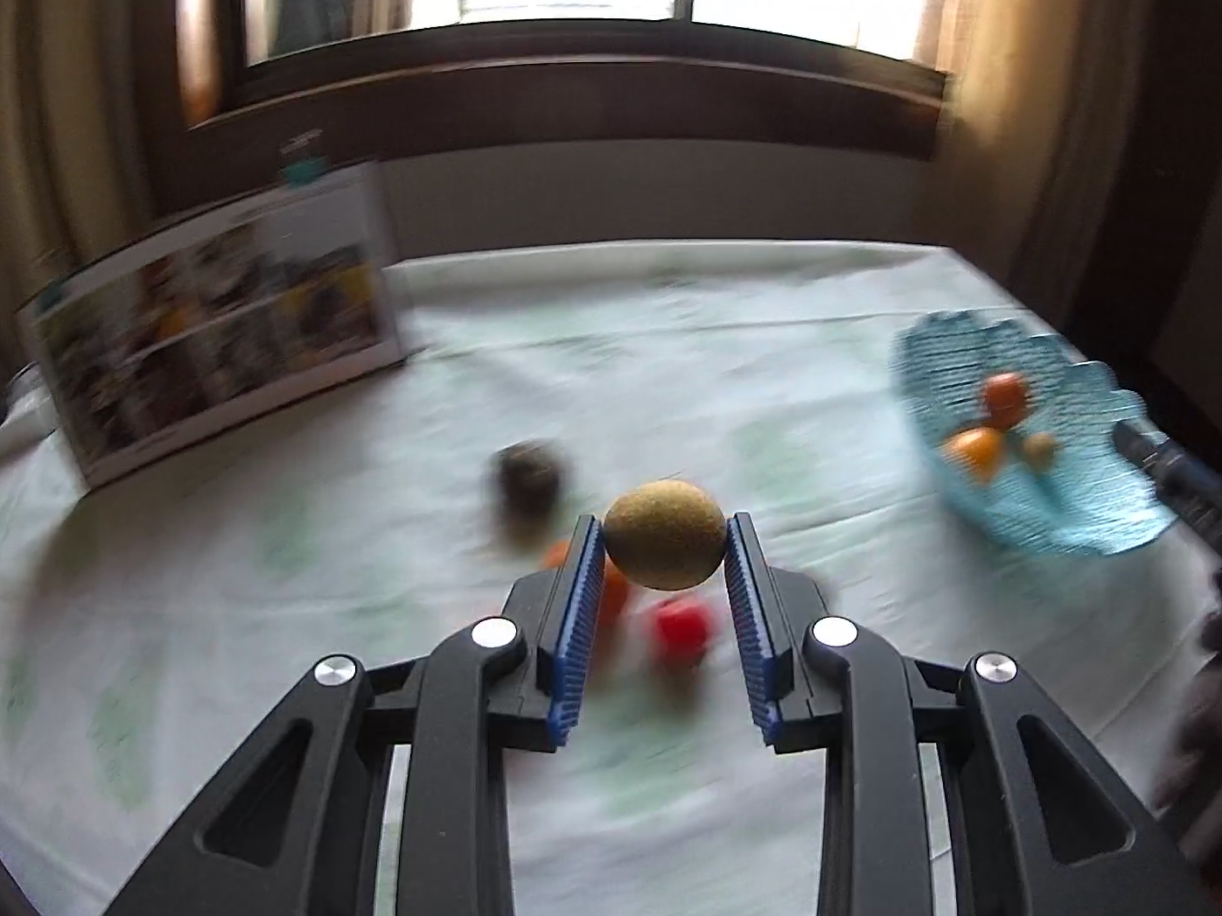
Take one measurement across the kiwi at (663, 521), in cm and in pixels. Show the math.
Physical size ≈ 2.5 cm
Endpoints: (656, 481), (676, 591)
Size in the image = √((676 − 656)² + (591 − 481)²) = 112 px
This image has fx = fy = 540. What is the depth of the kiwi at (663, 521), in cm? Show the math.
Depth = focal length × physical size / size in the image = 540 × 2.5 / 112 = 12.1 cm
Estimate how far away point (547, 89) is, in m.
0.612
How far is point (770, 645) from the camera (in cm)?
7.4
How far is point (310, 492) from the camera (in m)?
0.251
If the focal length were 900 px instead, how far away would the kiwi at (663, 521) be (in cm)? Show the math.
Depth = focal length × physical size / size in the image = 900 × 2.5 / 112 = 20.1 cm
